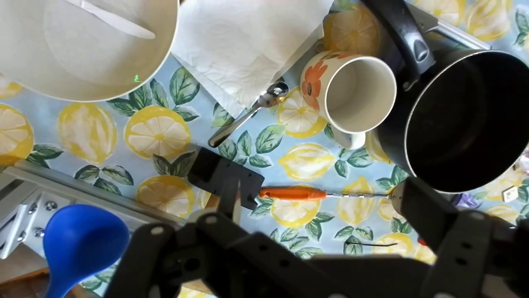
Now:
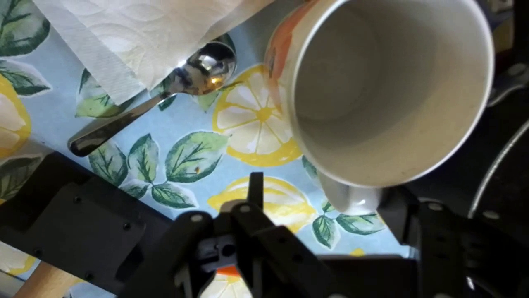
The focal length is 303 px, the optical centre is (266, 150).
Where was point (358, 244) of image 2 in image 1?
[361, 174]
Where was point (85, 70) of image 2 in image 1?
[216, 104]
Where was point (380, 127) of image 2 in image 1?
[360, 108]
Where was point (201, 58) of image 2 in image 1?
[274, 89]
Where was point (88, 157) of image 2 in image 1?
[218, 147]
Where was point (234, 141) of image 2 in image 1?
[288, 127]
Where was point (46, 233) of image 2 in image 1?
[217, 182]
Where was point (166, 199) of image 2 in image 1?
[256, 163]
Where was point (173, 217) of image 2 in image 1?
[262, 174]
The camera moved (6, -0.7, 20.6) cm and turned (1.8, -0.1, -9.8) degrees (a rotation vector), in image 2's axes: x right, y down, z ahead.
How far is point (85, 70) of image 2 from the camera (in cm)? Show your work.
Same point in image 1: (216, 104)
Lens distortion: small
With the camera's turn undone = (216, 104) rotated by (-1.8, 0.1, 9.8) degrees = (224, 106)
Shift in x = 224 − 85 = 139 px
Pixels from centre = 224 − 266 = -42 px
Depth = (focal length × move right − pixels from centre × move ahead) / shift = (303 × 6 − (-42) × 20.6) / 139 = (1818 − (-865.2)) / 139 = 2683.2 / 139 = 19.3 cm
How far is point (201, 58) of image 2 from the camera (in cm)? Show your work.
Same point in image 1: (274, 89)
Lens distortion: small
With the camera's turn undone = (274, 89) rotated by (-1.8, 0.1, 9.8) degrees = (284, 101)
Shift in x = 284 − 201 = 83 px
Pixels from centre = 284 − 266 = 18 px
Depth = (focal length × move right − pixels from centre × move ahead) / shift = (303 × 6 − 18 × 20.6) / 83 = (1818 − 370.8) / 83 = 1447.2 / 83 = 17.4 cm
